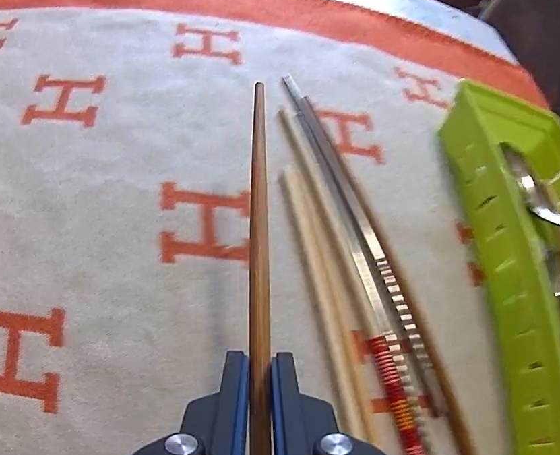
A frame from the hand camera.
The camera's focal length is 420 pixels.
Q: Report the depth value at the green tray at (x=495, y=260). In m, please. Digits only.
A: 0.222
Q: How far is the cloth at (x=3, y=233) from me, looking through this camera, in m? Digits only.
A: 0.166
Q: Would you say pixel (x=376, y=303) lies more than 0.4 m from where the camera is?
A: Nope
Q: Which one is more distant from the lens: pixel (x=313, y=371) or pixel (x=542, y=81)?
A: pixel (x=542, y=81)
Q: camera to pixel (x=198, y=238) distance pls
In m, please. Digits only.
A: 0.193
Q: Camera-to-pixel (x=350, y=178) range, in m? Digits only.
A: 0.233
